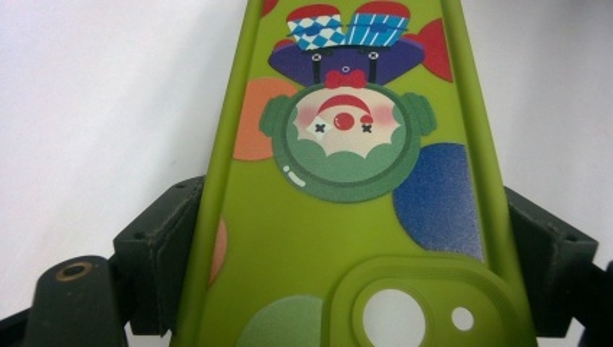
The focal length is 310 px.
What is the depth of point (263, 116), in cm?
8.1
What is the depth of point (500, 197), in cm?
6.5
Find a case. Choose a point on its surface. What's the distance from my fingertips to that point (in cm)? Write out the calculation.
Where the fingertips would meet: pixel (335, 191), depth ≈ 11.2 cm
Case: pixel (347, 217), depth ≈ 6.7 cm
Forward = object depth - fingertip depth = 6.7 - 11.2 = -4.5 cm
Right of the fingertips ≈ -0.2 cm
Down from the fingertips ≈ 0.3 cm
Total distance = sqrt(forward^2 + right^2 + down^2) = sqrt((-4.5)^2 + (-0.2)^2 + 0.3^2) = 4.5 cm
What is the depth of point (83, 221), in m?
0.173
